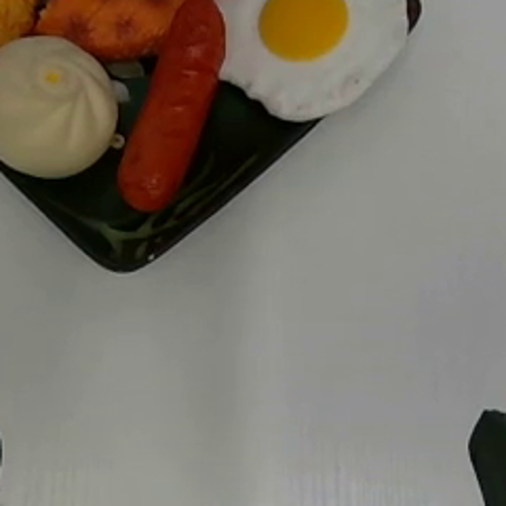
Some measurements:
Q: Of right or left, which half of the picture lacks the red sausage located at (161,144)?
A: Right
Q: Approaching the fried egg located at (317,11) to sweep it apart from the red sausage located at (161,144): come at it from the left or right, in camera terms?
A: Left
